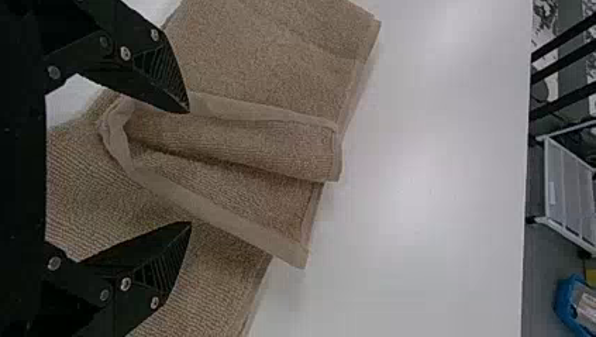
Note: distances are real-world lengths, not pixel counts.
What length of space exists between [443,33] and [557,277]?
5.649 feet

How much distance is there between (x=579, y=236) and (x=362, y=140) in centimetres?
190.6

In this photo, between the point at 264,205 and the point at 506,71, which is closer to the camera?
the point at 264,205

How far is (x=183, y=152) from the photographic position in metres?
0.22

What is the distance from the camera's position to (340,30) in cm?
29.6

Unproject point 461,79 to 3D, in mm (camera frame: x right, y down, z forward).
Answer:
(210, -114, 387)

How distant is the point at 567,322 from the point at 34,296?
1974 millimetres

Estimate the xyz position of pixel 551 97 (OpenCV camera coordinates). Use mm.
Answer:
(1750, -486, 2065)

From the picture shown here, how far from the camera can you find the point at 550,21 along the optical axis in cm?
248.2

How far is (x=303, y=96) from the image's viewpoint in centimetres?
26.6

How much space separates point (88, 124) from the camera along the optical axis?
0.664ft

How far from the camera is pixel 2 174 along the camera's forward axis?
0.09 m

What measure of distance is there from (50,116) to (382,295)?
279 millimetres

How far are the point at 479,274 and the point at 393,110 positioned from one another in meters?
0.18

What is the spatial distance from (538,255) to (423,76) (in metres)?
1.66

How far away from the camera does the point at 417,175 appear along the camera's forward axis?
1.007 ft

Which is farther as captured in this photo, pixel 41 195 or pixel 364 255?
pixel 364 255

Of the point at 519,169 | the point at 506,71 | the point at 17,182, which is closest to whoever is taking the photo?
the point at 17,182

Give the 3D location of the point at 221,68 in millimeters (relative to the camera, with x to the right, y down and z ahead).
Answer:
(-62, -82, 250)

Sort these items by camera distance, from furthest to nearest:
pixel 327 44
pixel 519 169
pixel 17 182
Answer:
pixel 519 169 → pixel 327 44 → pixel 17 182

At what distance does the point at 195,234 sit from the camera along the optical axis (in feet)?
0.69

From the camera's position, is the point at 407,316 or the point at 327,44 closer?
the point at 407,316

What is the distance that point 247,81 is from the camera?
253 mm
